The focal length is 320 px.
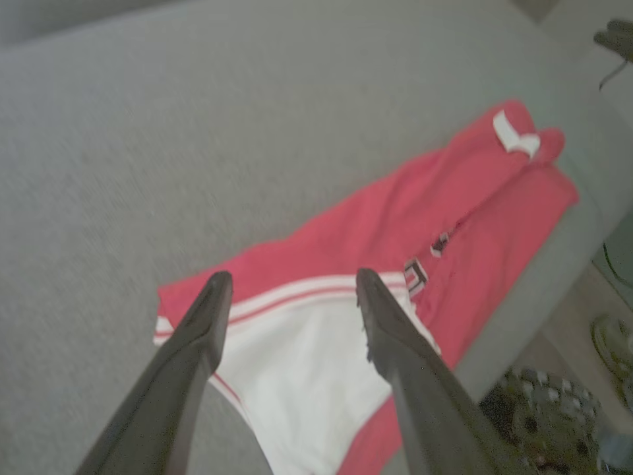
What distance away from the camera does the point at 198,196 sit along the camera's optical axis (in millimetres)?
244

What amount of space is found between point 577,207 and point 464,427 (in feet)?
1.564

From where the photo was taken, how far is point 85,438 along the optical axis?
0.550 feet

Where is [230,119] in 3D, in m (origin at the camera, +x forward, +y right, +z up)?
(0.285, -0.077, 0.105)

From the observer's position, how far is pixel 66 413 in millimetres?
169

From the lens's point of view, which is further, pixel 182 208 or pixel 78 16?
pixel 78 16

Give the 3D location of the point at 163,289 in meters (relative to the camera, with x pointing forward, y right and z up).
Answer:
(0.209, -0.103, -0.035)

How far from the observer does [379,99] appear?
1.168 feet

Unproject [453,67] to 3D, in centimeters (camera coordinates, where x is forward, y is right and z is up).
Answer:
(43.5, 17.7, 22.1)

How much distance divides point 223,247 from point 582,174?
1.593 feet

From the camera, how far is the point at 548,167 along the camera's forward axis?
373mm

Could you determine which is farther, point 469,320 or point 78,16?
point 78,16

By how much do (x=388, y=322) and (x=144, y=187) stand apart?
0.222 m

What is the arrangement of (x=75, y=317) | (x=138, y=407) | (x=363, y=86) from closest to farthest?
(x=138, y=407)
(x=75, y=317)
(x=363, y=86)

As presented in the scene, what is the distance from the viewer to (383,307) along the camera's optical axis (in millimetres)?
86

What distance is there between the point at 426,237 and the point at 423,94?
20.1 centimetres

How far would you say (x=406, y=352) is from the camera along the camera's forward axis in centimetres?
7.3

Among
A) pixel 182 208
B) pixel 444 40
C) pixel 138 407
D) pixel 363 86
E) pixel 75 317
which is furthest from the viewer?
pixel 444 40

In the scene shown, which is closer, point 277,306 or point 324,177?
point 277,306

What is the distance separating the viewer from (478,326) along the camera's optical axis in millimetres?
271

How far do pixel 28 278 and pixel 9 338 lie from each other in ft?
0.123

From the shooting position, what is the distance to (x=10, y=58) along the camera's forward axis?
0.850 ft

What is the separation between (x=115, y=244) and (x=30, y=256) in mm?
53
